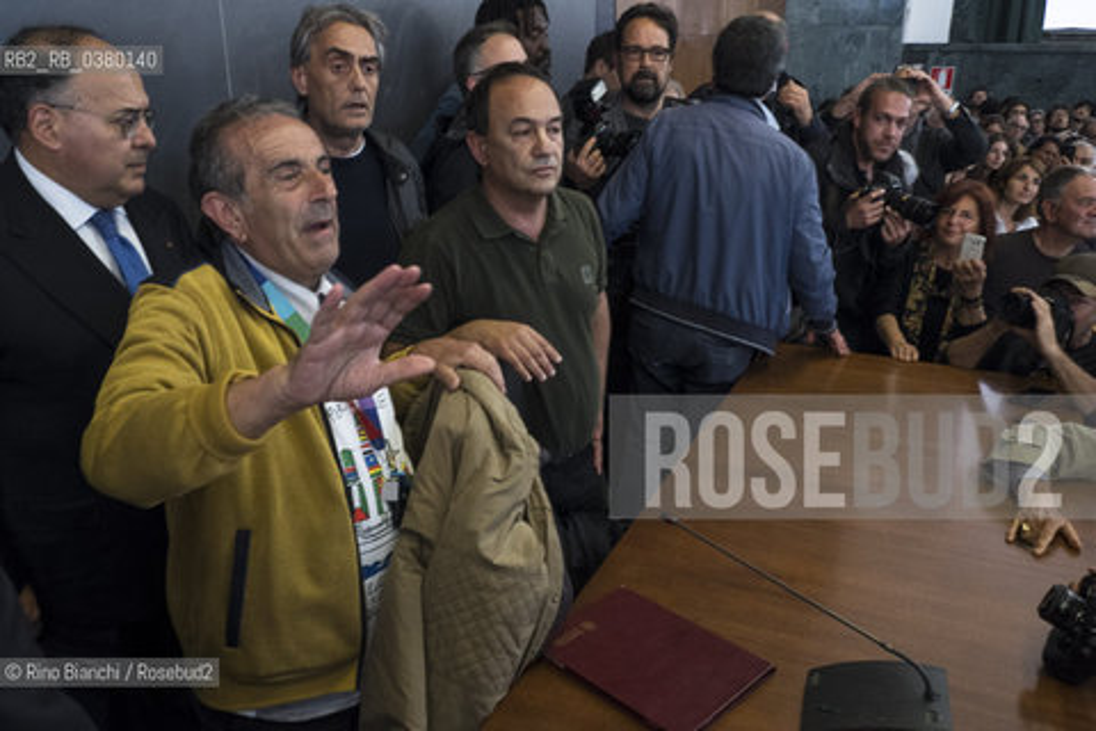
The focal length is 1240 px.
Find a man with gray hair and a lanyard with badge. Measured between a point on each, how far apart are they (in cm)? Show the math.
Man with gray hair: at (722, 227), depth ≈ 291.1 cm
Lanyard with badge: at (359, 460), depth ≈ 186.4 cm
Difference across the image ≈ 83.7 cm
Depth difference = 291.1 - 186.4 = 104.7 cm
Total distance = sqrt(difference across the image^2 + depth difference^2) = sqrt(83.7^2 + 104.7^2) = 134.0 cm
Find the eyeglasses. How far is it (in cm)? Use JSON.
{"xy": [115, 119], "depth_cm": 207.8}
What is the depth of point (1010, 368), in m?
2.906
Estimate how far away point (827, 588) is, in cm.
204.2
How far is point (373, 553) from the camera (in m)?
1.875
